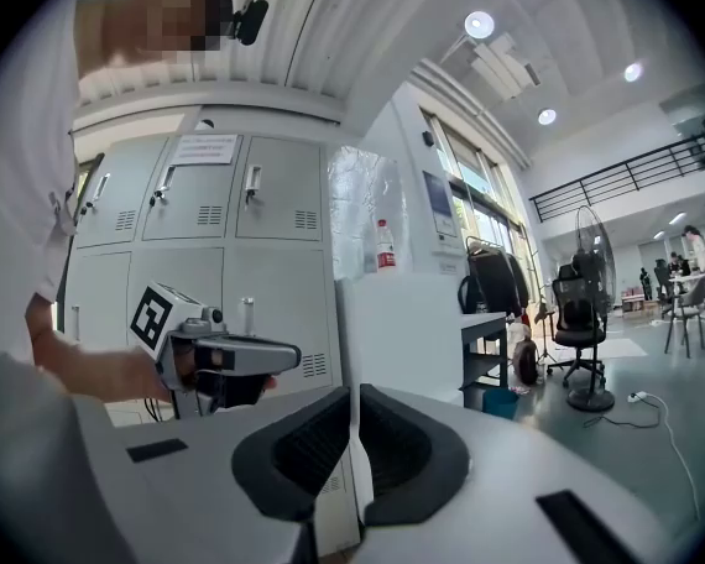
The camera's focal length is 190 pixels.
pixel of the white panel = x=401, y=339
